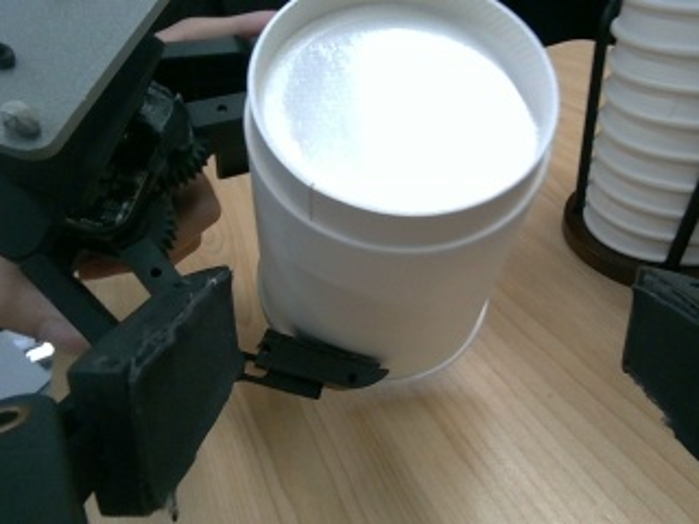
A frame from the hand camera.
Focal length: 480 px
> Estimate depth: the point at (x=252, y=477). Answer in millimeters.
roughly 196 mm
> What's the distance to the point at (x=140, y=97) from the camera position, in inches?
roughly 4.6 in
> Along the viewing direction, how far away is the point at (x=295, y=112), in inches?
roughly 4.5 in
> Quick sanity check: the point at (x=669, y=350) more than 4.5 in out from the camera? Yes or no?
no
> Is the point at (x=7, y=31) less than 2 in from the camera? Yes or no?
no
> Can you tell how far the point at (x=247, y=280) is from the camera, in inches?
roughly 11.6 in
